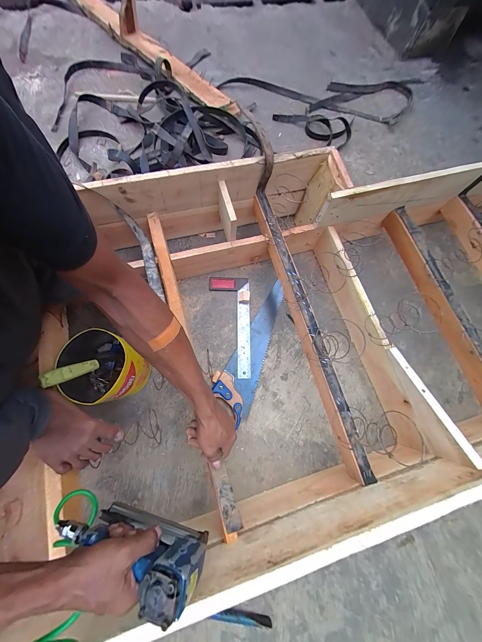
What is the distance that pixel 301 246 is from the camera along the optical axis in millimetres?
726

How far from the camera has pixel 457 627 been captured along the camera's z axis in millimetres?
519

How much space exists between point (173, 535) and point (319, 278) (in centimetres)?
71.2

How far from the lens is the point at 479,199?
30.58 inches

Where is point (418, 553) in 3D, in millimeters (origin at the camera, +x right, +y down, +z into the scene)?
(421, 553, 562)

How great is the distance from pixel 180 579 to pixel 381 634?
565mm

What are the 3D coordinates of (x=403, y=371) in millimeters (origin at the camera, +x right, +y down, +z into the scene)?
(375, 115, 537)

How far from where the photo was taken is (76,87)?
856 mm

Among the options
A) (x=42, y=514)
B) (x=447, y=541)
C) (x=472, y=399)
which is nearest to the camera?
(x=42, y=514)

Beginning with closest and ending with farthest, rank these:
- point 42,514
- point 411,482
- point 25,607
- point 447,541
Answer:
point 25,607, point 411,482, point 42,514, point 447,541

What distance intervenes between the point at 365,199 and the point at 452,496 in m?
0.635

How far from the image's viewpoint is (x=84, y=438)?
1.458ft

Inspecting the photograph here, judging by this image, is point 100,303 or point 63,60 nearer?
point 100,303

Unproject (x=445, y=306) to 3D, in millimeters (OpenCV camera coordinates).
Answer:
(529, -39, 601)

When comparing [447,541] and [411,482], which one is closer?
[411,482]

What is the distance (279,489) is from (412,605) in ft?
1.226

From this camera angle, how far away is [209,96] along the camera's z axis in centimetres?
83.7

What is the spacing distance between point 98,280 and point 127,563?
0.349m

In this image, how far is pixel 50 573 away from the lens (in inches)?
10.64

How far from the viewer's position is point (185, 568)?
0.947ft

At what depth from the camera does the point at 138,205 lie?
0.554m

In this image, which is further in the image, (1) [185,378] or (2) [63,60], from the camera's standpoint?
(2) [63,60]

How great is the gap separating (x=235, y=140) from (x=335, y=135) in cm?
43.6
